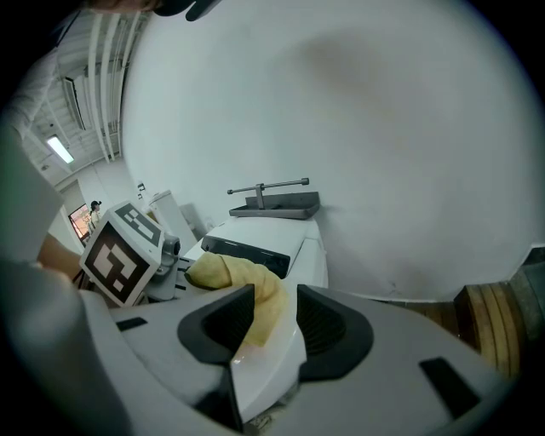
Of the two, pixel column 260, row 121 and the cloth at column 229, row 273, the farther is pixel column 260, row 121.
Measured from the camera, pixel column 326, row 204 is 364 mm away.
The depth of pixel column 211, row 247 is 331 mm.
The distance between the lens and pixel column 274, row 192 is 433 mm.
